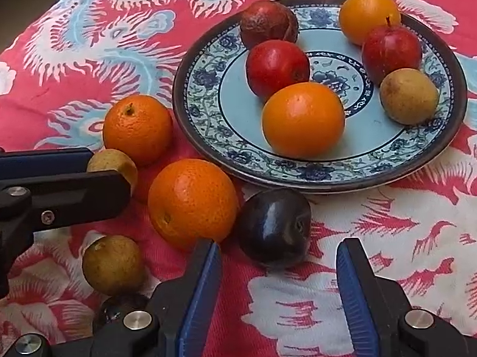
Operator: Camera directions only: what left/right, up/down and forward/back move takes the smaller orange at (136, 129) to the plate at (217, 110)?
Robot: right by 0.032 m, then up by 0.011 m, then forward by 0.030 m
Operator: Compared to the dark fruit at (275, 220), is the smaller orange at (136, 129) more to the left or to the right in this photo?
Robot: left
Operator: The dark fruit at (275, 220) is the destination. Which way should the bigger orange at (194, 204) be pushed: left or right?
Robot: right
